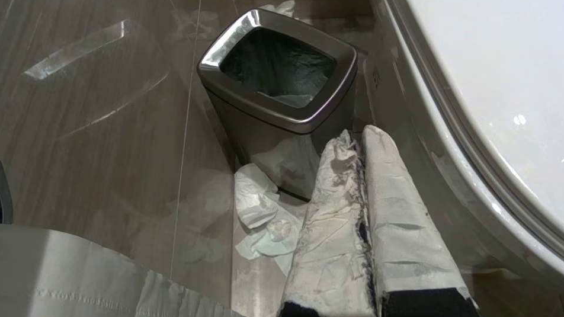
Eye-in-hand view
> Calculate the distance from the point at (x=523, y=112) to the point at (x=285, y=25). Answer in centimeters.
40.3 centimeters
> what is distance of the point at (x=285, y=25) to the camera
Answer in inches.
24.2 inches
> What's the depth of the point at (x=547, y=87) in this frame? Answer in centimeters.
31.9 centimeters
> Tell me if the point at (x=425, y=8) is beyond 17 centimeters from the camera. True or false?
True
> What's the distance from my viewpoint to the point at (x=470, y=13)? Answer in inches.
14.1 inches
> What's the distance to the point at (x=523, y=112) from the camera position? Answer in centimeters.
30.9 centimeters
